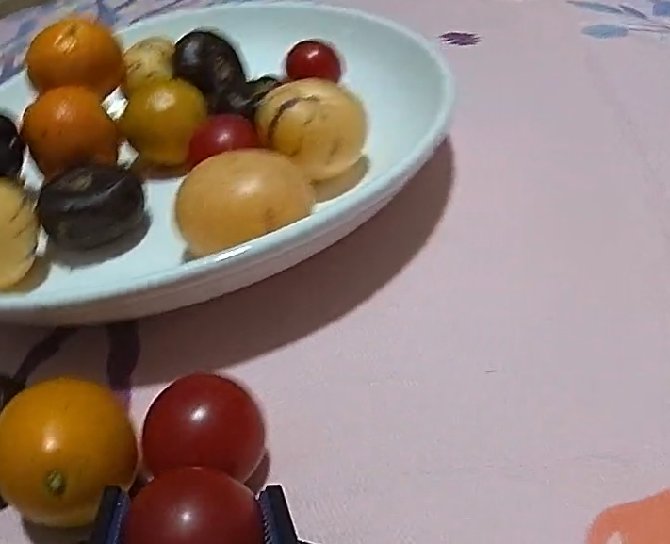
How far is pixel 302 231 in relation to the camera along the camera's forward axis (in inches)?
6.00

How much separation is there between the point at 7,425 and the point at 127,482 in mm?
32

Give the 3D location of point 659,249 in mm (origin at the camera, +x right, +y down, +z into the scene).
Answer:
(120, -12, 189)

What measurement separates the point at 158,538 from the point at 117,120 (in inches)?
7.38

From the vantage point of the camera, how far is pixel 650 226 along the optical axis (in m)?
0.198

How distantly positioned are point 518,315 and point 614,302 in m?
0.035

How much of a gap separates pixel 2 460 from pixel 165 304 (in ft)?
0.209

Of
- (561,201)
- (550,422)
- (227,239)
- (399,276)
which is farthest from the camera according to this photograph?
(561,201)

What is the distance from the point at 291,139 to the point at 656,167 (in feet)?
0.528

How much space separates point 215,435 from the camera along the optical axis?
0.388 ft

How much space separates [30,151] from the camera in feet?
0.708

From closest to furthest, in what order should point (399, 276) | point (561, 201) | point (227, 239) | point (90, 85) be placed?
point (227, 239) → point (399, 276) → point (561, 201) → point (90, 85)

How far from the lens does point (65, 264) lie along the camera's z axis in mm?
196

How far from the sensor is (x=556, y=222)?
20.3cm

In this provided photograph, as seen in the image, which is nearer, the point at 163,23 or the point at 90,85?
the point at 90,85

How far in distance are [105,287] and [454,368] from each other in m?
0.097

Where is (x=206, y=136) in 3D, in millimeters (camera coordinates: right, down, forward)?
(-45, -51, 206)

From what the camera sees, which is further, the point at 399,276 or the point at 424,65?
the point at 424,65

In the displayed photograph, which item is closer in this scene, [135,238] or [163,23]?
[135,238]

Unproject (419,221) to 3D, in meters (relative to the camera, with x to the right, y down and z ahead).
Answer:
(0.031, -0.019, 0.209)

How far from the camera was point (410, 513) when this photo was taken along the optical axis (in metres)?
0.128

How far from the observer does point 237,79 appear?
0.855ft

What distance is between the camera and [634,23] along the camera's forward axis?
368 millimetres
